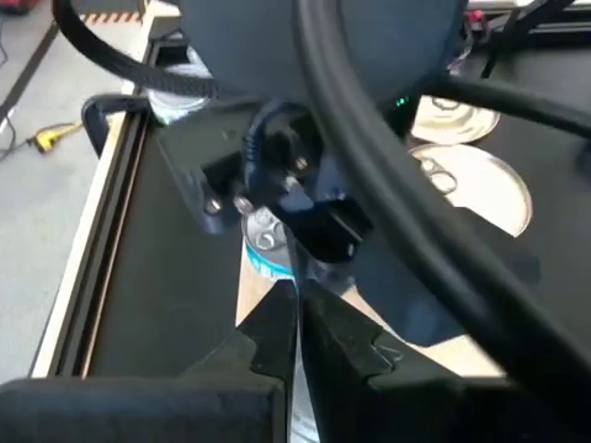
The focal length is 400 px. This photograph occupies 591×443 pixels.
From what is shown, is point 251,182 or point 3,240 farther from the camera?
point 3,240

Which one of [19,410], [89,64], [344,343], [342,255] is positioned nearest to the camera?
[19,410]

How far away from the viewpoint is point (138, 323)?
0.333 m

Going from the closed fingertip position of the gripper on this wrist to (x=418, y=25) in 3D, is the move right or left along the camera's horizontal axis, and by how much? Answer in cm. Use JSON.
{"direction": "right", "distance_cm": 2.3}

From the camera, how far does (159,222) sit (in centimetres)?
39.5

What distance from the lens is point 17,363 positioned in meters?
1.099

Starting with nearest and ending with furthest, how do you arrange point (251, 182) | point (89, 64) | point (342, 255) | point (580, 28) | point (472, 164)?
point (251, 182), point (342, 255), point (472, 164), point (580, 28), point (89, 64)

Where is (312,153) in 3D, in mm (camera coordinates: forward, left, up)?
(152, -6, 26)

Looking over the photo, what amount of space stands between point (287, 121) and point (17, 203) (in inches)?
66.16

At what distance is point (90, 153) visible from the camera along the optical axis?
1.592 meters

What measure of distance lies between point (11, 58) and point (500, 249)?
255.2cm

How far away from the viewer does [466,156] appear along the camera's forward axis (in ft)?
0.924

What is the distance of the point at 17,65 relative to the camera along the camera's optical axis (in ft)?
6.334

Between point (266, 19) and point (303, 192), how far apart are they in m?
0.083

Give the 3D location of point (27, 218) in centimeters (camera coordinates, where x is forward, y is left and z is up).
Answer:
(139.8, 100.0, 1.2)

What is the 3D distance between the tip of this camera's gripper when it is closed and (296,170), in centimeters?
5.6

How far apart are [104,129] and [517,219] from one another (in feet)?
1.453

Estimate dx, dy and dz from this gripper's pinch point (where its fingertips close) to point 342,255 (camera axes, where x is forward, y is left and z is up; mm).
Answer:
(63, -19, 6)

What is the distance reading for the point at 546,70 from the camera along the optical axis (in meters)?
0.556

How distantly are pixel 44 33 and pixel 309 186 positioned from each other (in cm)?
260.6

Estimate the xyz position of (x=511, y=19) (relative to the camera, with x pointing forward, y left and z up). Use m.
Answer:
(0.570, -0.293, 0.277)

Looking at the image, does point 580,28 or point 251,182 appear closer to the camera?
point 251,182

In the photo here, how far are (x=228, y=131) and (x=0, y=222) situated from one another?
1.643 m

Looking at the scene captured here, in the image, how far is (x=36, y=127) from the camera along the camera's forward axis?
1682mm

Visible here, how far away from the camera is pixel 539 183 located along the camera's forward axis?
0.442m

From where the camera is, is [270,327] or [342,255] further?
[342,255]

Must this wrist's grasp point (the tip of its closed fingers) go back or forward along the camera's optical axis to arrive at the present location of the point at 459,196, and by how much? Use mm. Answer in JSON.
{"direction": "forward", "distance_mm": 154}
